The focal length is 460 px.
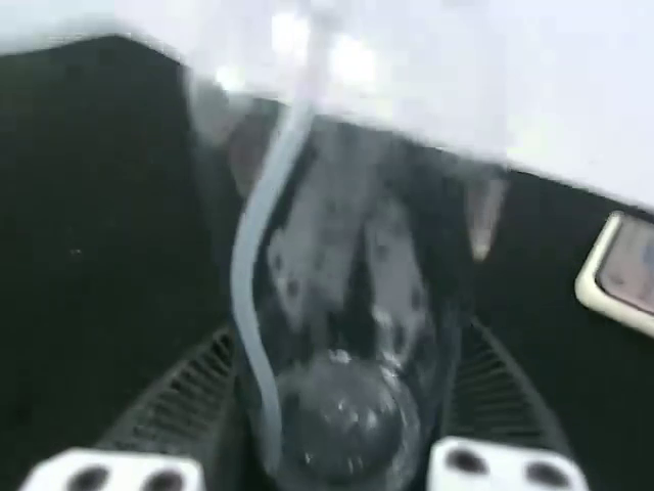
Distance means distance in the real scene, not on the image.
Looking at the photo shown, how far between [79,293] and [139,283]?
0.016 m

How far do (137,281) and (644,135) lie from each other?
273 millimetres

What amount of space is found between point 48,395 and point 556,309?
0.511ft

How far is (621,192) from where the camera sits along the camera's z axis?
0.883 feet

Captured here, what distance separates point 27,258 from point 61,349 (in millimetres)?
42

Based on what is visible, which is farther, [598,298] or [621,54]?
[621,54]

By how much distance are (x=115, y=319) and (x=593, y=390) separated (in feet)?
0.451

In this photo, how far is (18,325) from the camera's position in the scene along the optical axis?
0.123 meters

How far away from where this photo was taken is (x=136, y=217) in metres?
0.169

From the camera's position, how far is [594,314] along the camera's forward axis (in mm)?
162

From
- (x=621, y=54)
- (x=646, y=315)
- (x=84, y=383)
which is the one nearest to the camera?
(x=84, y=383)

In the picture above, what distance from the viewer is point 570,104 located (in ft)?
0.898

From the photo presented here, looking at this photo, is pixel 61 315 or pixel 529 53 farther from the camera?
pixel 529 53

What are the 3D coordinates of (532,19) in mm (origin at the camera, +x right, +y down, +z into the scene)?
(122, -126, 268)

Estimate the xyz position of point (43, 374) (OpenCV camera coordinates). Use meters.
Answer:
(-0.067, 0.033, 0.113)

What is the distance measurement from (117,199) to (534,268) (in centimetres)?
16.2

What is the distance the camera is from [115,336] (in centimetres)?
12.5

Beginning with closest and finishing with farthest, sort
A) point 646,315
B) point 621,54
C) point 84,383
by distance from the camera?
point 84,383
point 646,315
point 621,54

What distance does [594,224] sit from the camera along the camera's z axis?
217 mm

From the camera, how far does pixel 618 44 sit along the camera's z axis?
251 millimetres

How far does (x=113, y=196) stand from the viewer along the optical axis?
178mm

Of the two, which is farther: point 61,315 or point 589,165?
point 589,165

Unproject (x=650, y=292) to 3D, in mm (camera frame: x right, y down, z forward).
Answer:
(117, 19, 165)
